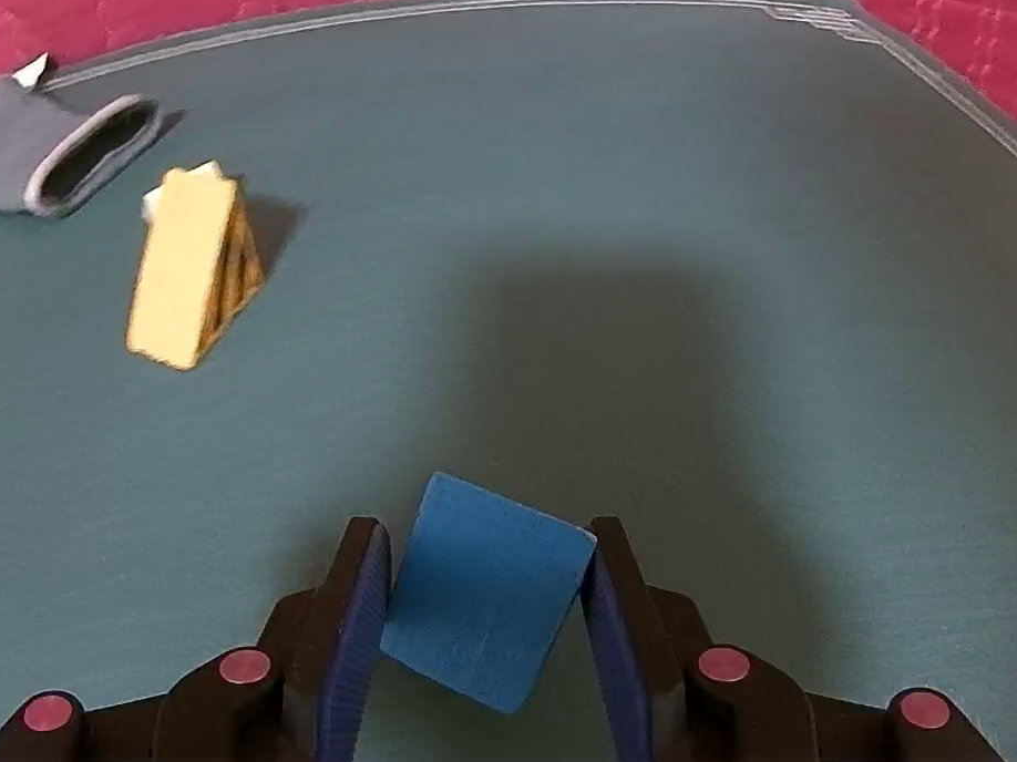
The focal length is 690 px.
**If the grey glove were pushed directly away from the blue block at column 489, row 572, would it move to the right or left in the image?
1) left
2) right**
1)

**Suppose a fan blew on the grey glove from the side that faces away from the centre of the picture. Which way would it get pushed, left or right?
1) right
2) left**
1)

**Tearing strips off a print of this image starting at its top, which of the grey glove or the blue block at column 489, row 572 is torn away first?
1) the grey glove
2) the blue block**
1)

